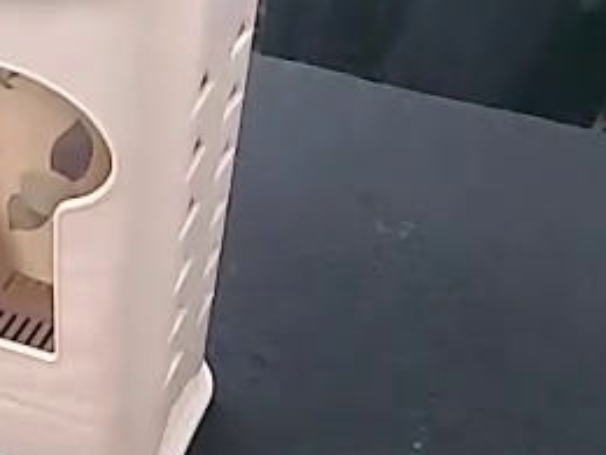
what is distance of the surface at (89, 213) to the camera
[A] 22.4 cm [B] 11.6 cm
A
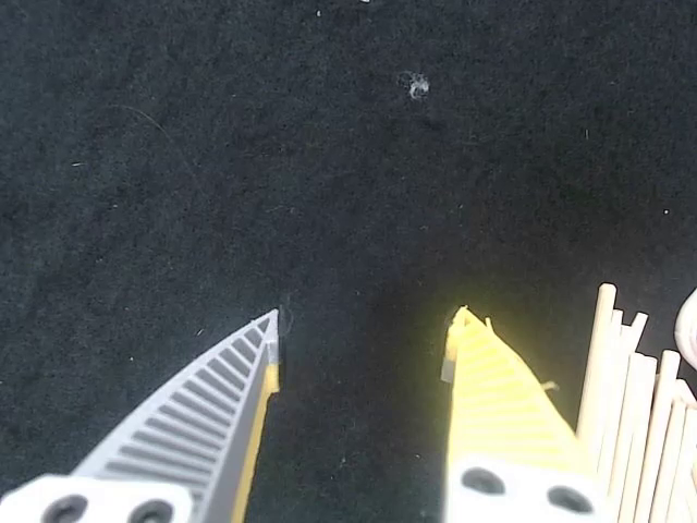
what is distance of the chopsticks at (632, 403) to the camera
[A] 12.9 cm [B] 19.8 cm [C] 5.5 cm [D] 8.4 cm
B
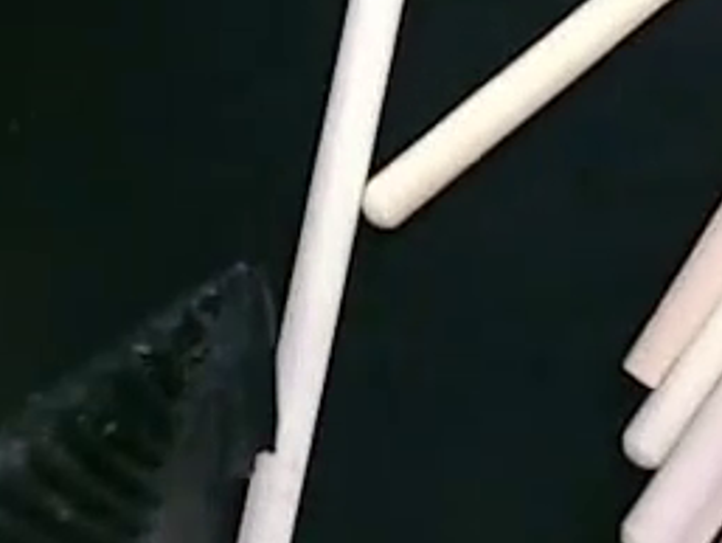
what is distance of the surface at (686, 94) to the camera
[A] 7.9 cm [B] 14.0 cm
B
